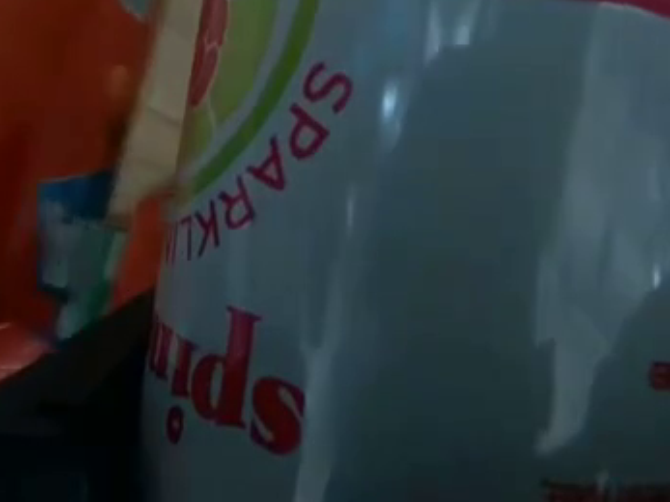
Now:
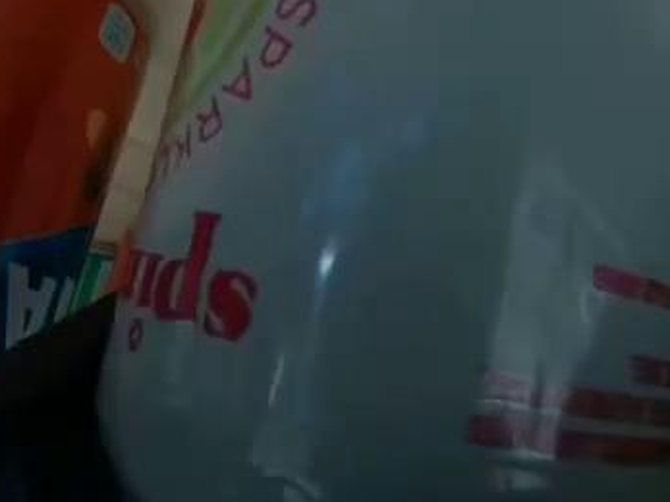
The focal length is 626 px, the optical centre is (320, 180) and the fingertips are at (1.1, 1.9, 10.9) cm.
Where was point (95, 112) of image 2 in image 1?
[118, 68]
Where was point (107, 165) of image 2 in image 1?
[128, 113]
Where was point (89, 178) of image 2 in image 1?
[112, 128]
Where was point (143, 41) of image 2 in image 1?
out of view
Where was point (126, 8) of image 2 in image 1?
out of view
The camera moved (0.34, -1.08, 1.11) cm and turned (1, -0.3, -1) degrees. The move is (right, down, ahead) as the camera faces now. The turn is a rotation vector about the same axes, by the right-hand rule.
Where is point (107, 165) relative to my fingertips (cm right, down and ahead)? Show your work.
In image 1: (128, 113)
Lens distortion: small
With the camera's turn undone = (128, 113) rotated by (-1, 0.3, 1) degrees = (133, 121)
Parallax in y = 121 - 165 = -44 px
Pixels from centre = 121 - 180 = -59 px
Depth = (focal length * move down - pixels from centre * move ahead) / parallax = (626 * (-1.08) - (-59) * 1.11) / (-44) = (-676.08 - (-65.49)) / (-44) = -610.59 / (-44) = 13.9 cm
Right of the camera = (x - centre x) * depth / focal length = (107 - 320) * 13.9 / 626 = -4.7 cm
Down from the camera = (y - centre y) * depth / focal length = (165 - 180) * 13.9 / 626 = -0.3 cm
From the fingertips = (right, down, depth) - fingertips = (-4.7, -0.3, 13.9) - (1.1, 1.9, 10.9) = (-5.8, -2.2, 3.0) cm
Is that point where the fingertips would close? no
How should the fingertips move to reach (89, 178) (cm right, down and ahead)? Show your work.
In image 1: (112, 128)
Lens distortion: small
With the camera's turn undone = (112, 128) rotated by (-1, 0.3, 1) degrees = (117, 135)
Parallax in y = 135 - 178 = -43 px
Pixels from centre = 135 - 180 = -45 px
Depth = (focal length * move down - pixels from centre * move ahead) / parallax = (626 * (-1.08) - (-45) * 1.11) / (-43) = (-676.08 - (-49.95)) / (-43) = -626.13 / (-43) = 14.6 cm
Right of the camera = (x - centre x) * depth / focal length = (89 - 320) * 14.6 / 626 = -5.4 cm
Down from the camera = (y - centre y) * depth / focal length = (178 - 180) * 14.6 / 626 = 0.0 cm
From the fingertips = (right, down, depth) - fingertips = (-5.4, 0.0, 14.6) - (1.1, 1.9, 10.9) = (-6.5, -1.9, 3.7) cm
Is that point where the fingertips would close? no
